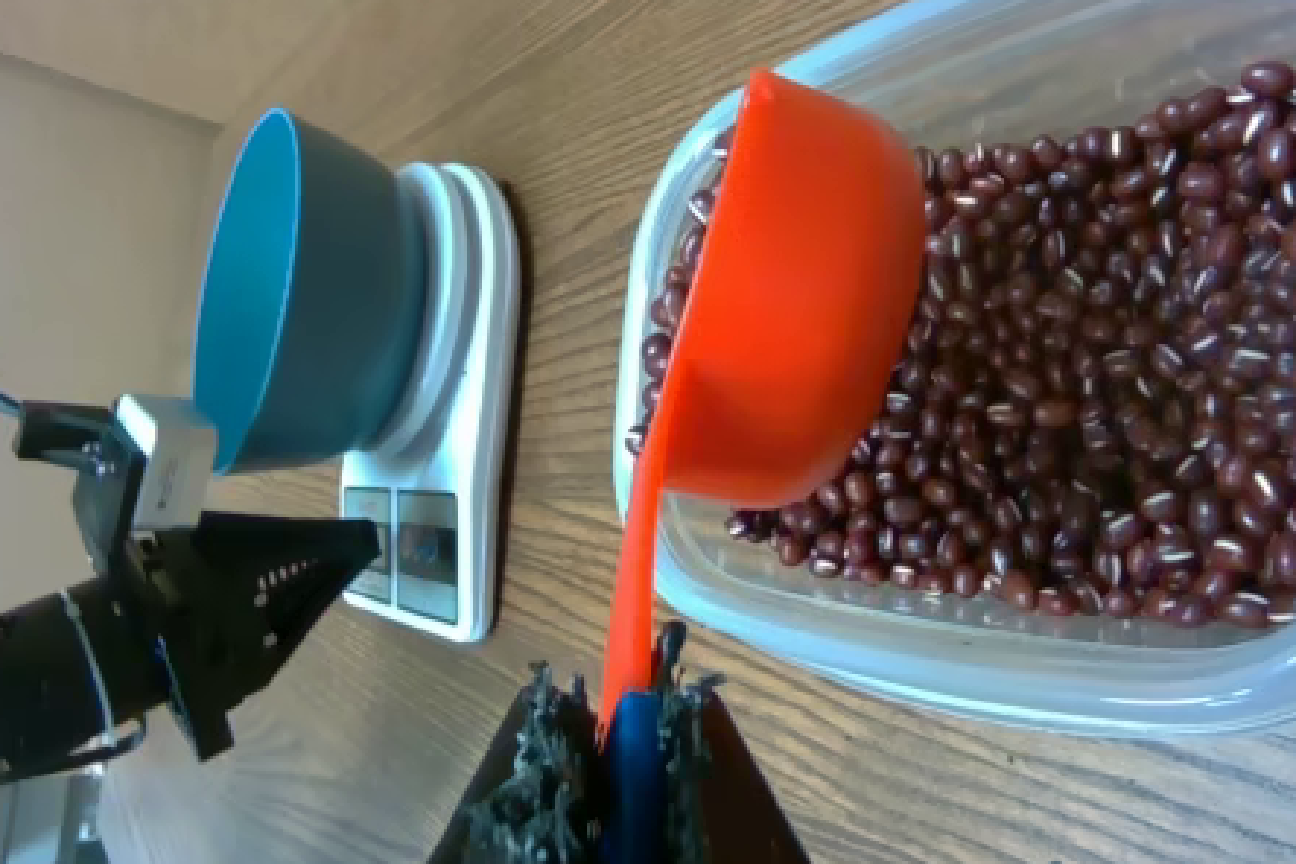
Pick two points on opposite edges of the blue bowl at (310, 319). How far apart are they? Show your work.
Physical span ≈ 13.8 cm
Edges: (285, 466), (339, 141)
Span in the image = √((339 - 285)² + (466 - 141)²) = 329 px
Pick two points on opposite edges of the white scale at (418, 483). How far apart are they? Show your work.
Physical span ≈ 21.0 cm
Edges: (410, 625), (448, 165)
Span in the image = √((448 - 410)² + (625 - 165)²) = 462 px
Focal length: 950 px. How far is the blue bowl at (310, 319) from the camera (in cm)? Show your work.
Depth = focal length × physical span / span in the image = 950 × 13.8 / 329 = 39.8 cm
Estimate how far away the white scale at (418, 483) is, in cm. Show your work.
Depth = focal length × physical span / span in the image = 950 × 21.0 / 462 = 43.2 cm
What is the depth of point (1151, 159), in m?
0.17
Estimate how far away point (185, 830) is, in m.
0.73
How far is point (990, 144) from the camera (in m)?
0.19
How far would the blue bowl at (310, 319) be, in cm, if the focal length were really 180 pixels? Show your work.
Depth = focal length × physical span / span in the image = 180 × 13.8 / 329 = 7.6 cm
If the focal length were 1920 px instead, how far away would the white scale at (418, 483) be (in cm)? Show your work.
Depth = focal length × physical span / span in the image = 1920 × 21.0 / 462 = 87.3 cm
